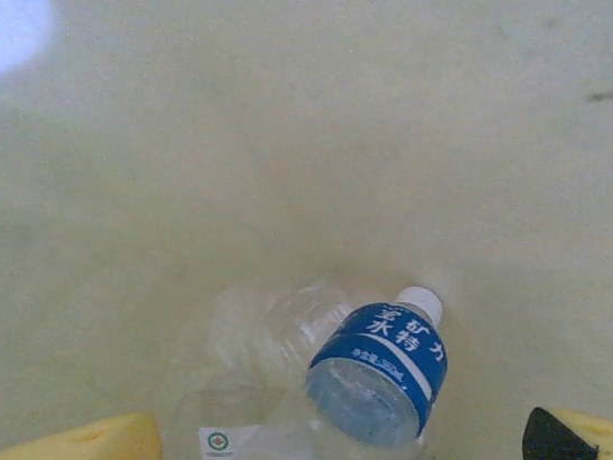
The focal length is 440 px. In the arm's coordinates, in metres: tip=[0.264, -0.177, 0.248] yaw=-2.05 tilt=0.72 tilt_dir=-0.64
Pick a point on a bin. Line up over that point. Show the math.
Bin: at (127, 182)
Going straight down, the gripper lands at: (300, 396)
Error right in the image ≈ -0.138 m
Error up in the image ≈ 0.165 m
Image right, in the arm's axes = (cos(yaw), sin(yaw)) = (cos(-2.05), sin(-2.05)) = (-0.461, -0.887)
Image up, in the arm's axes = (-sin(yaw), cos(yaw)) = (0.887, -0.461)
Move = error right × image right + error up × image up = -0.138 × (-0.461, -0.887) + 0.165 × (0.887, -0.461) = (0.210, 0.046) m
New position = tip + move = (0.264, -0.177) + (0.210, 0.046) = (0.474, -0.131) m
Distance to move = √(0.210² + 0.046²) = 0.215 m
Lined up before the move (within 0.02 m)? 0.215 ≥ 0.02, so no
